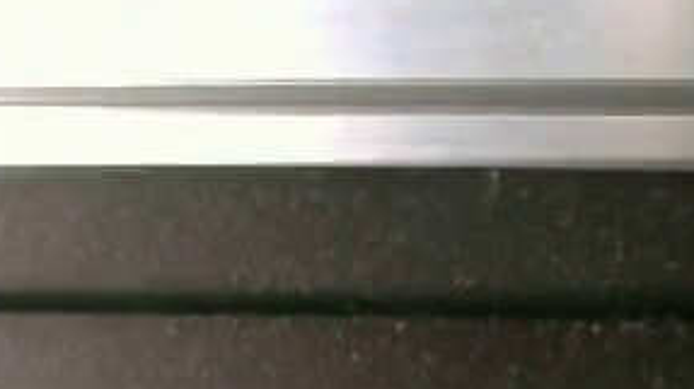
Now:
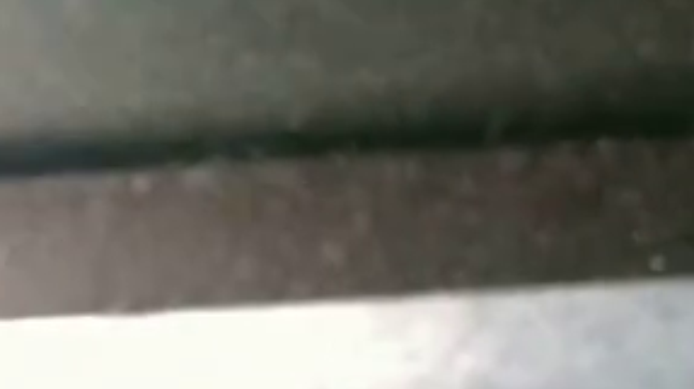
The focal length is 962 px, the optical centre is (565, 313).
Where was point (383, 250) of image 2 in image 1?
out of view
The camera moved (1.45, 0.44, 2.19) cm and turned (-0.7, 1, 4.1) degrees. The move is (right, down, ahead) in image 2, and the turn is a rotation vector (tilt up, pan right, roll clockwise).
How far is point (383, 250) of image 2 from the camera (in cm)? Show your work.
Same point in image 1: out of view, so can't triangulate
Depth by eye ≈ 3.1 cm
